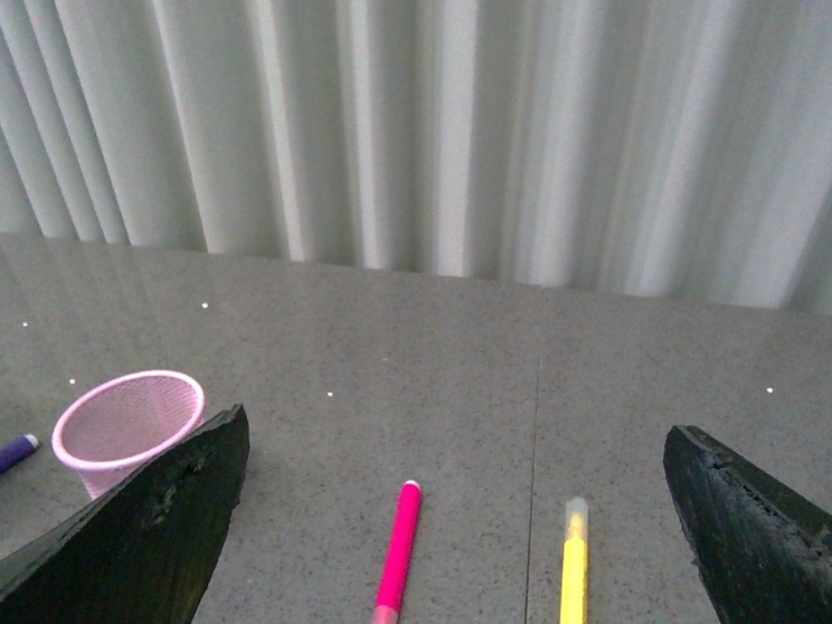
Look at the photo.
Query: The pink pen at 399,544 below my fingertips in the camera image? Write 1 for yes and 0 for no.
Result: 1
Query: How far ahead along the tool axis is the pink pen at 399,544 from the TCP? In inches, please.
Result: roughly 5.7 inches
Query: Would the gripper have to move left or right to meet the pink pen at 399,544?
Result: left
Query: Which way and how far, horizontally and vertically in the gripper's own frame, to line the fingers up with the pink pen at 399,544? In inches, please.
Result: 0.8 inches left and 9.1 inches down
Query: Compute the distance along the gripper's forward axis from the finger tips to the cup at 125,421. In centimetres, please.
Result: roughly 20.0 centimetres
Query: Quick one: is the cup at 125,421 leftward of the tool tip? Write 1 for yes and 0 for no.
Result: 1
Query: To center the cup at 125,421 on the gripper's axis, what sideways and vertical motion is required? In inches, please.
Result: 8.4 inches left and 6.9 inches down
